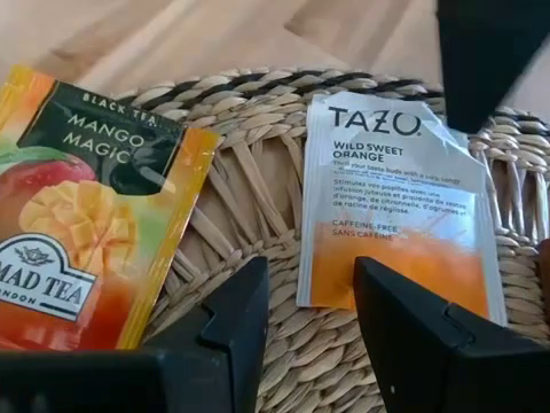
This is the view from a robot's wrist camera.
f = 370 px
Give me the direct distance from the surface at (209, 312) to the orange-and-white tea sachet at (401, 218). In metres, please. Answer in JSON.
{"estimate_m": 0.069}
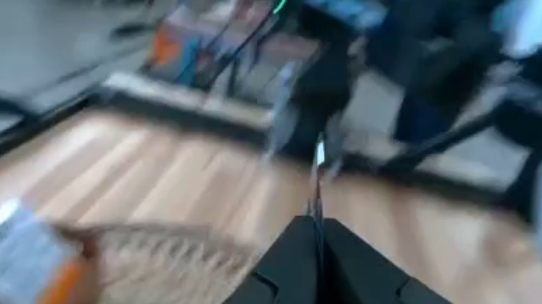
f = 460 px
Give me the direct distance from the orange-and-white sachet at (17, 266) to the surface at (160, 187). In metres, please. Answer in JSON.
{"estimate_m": 0.311}
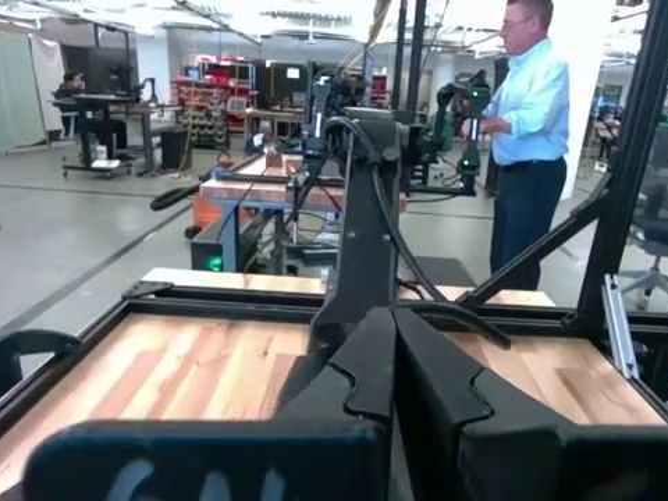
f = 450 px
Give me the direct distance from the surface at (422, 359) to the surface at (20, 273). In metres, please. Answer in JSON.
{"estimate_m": 3.707}
